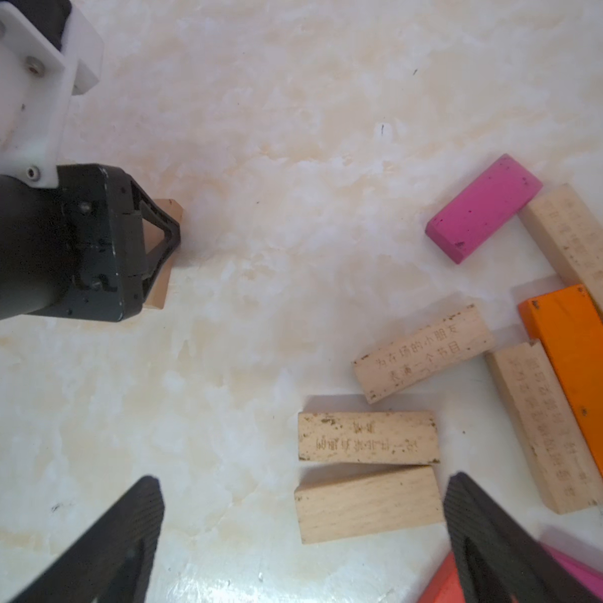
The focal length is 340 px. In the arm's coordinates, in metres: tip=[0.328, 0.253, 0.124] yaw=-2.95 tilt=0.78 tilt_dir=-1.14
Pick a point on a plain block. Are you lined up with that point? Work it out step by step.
Plain block: at (368, 504)
Going straight down, the gripper lands at: (339, 455)
Gap right in the image: about 0.015 m
Gap up in the image: about -0.022 m
Image right, in the arm's axes = (cos(yaw), sin(yaw)) = (cos(-2.95), sin(-2.95)) = (-0.982, -0.190)
Image up, in the arm's axes = (-sin(yaw), cos(yaw)) = (0.190, -0.982)
Move = gap right * image right + gap up * image up = 0.015 * (-0.982, -0.190) + (-0.022) * (0.190, -0.982) = (-0.019, 0.019) m
New position = tip + move = (0.328, 0.253) + (-0.019, 0.019) = (0.309, 0.272) m
Distance to move = sqrt((-0.019)^2 + 0.019^2) = 0.027 m
Lined up (within 0.02 m)? 0.027 >= 0.02, so no
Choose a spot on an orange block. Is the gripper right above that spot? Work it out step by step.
Orange block: at (591, 386)
Going straight down, the gripper lands at: (339, 455)
Gap right in the image: about 0.127 m
Gap up in the image: about 0.033 m
Image right, in the arm's axes = (cos(yaw), sin(yaw)) = (cos(-2.95), sin(-2.95)) = (-0.982, -0.190)
Image up, in the arm's axes = (-sin(yaw), cos(yaw)) = (0.190, -0.982)
Move = gap right * image right + gap up * image up = 0.127 * (-0.982, -0.190) + 0.033 * (0.190, -0.982) = (-0.118, -0.057) m
New position = tip + move = (0.328, 0.253) + (-0.118, -0.057) = (0.210, 0.196) m
Distance to move = sqrt((-0.118)^2 + (-0.057)^2) = 0.131 m
Lined up (within 0.02 m)? 0.131 >= 0.02, so no
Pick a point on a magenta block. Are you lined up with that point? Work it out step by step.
Magenta block: at (485, 206)
Going straight down, the gripper lands at: (339, 455)
Gap right in the image: about 0.089 m
Gap up in the image: about 0.130 m
Image right, in the arm's axes = (cos(yaw), sin(yaw)) = (cos(-2.95), sin(-2.95)) = (-0.982, -0.190)
Image up, in the arm's axes = (-sin(yaw), cos(yaw)) = (0.190, -0.982)
Move = gap right * image right + gap up * image up = 0.089 * (-0.982, -0.190) + 0.130 * (0.190, -0.982) = (-0.063, -0.145) m
New position = tip + move = (0.328, 0.253) + (-0.063, -0.145) = (0.265, 0.108) m
Distance to move = sqrt((-0.063)^2 + (-0.145)^2) = 0.158 m
Lined up (within 0.02 m)? 0.158 >= 0.02, so no
